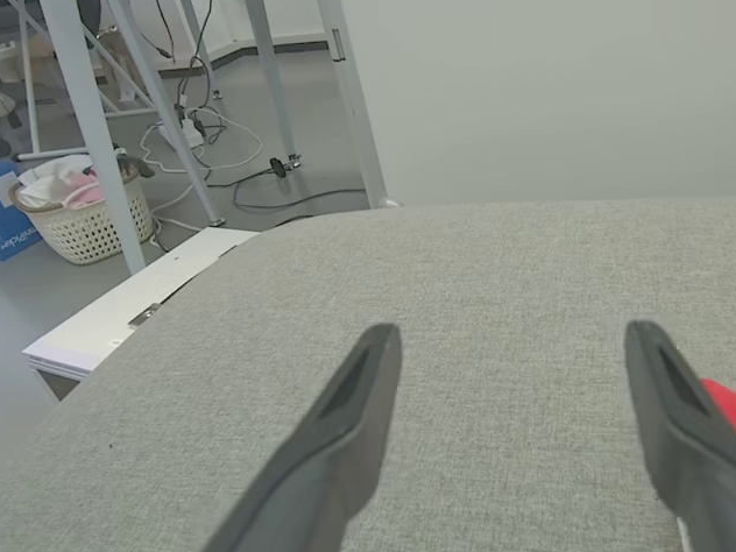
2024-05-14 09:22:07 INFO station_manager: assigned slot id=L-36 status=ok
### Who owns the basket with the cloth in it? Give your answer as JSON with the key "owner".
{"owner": "can't tell from the photo"}

### depth check: the basket seen at <96, 240> vs pixel <369, 23>, which is farther
basket seen at <96, 240>

### What's the distance between the basket seen at <96, 240> and pixel <434, 142> in centimeters? Digits only.
99.9

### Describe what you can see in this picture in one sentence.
My two grey gripper fingers are above a grey fabric-covered surface, with a red object partly visible at the right edge and, in the background, a basket, metal legs and tangled cables on a grey floor.

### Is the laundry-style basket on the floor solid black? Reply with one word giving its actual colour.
Cream

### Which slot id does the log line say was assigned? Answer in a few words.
Slot L-36

